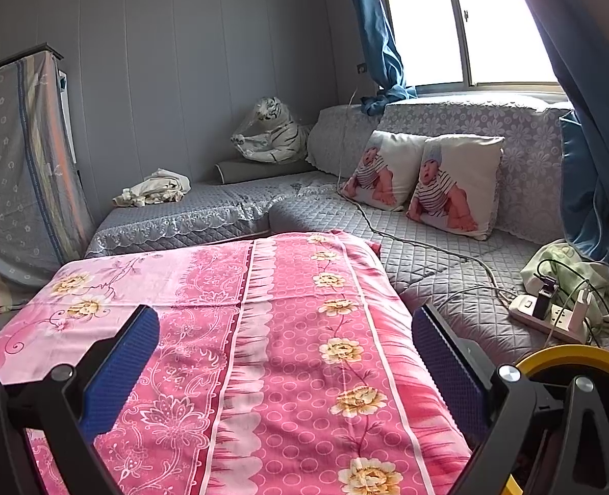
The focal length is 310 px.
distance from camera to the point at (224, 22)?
199.5 cm.
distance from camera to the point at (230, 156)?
238.9 cm.
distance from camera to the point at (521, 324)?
51.5 cm.
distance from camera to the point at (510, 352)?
47.0 cm.
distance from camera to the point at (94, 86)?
176.8 cm.
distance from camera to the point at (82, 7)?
145.7 cm.
